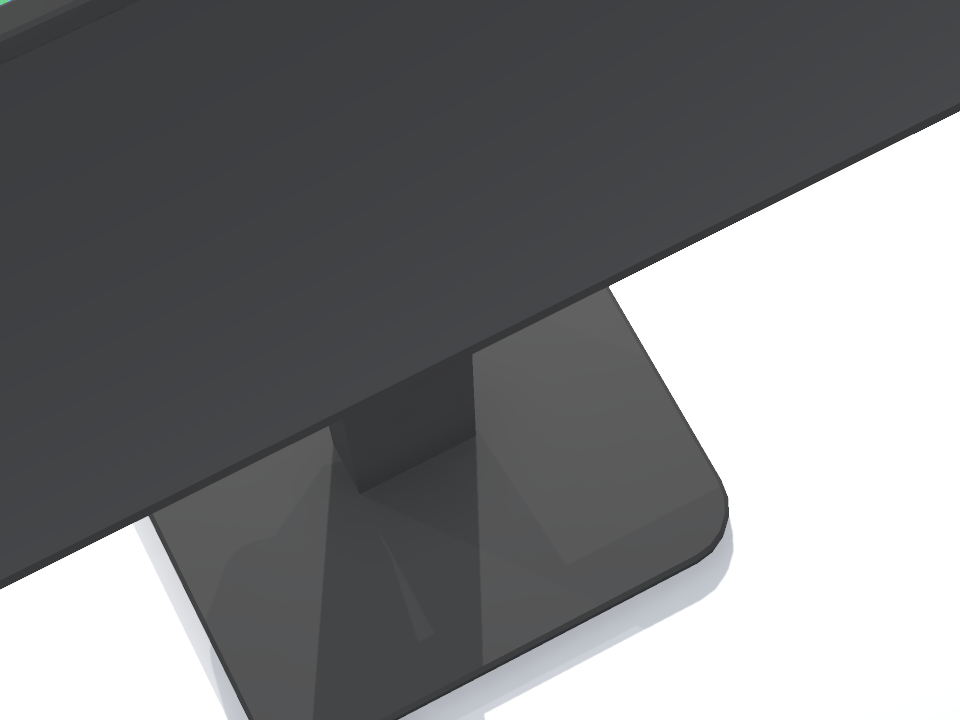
> Where along the depth axis is pixel x=253, y=235, counting from the camera?
62.1 cm
> Where along the depth axis is pixel x=653, y=165, counting from the camera?
72.9 cm
> Where along the depth axis is pixel x=183, y=505, counting from the camera?
93.3 cm
> Where along the depth axis is pixel x=595, y=95, counting from the camera?
65.3 cm
> Where along the depth axis is pixel x=922, y=446, counting from the camera?
94.8 cm
